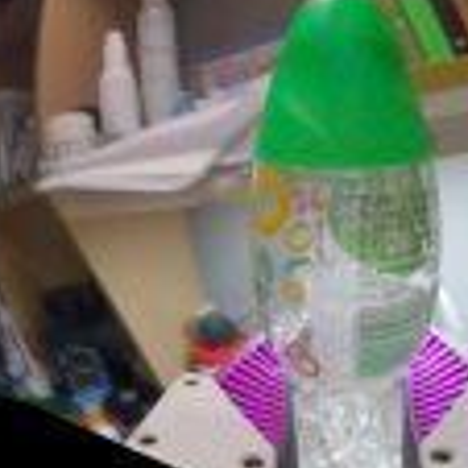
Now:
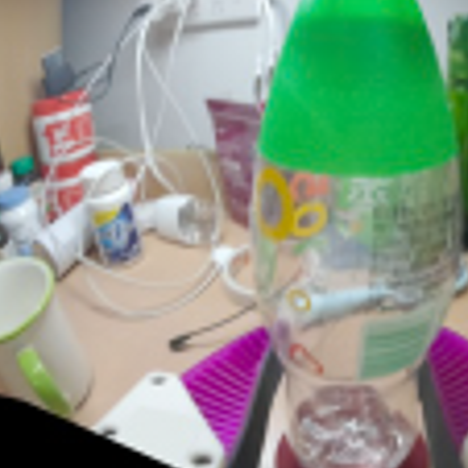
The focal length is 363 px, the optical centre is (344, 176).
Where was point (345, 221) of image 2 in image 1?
moved
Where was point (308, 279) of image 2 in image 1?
moved
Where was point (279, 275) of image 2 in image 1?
moved
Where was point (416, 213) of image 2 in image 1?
moved
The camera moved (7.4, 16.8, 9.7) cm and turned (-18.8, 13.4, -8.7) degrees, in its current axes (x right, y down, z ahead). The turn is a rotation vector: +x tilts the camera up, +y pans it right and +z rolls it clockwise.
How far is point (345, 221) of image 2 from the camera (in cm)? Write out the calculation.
Same point in image 1: it moved, so can't triangulate
Depth ≈ 7.8 cm
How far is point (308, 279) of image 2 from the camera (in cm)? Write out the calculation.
Same point in image 1: it moved, so can't triangulate
Depth ≈ 8.3 cm
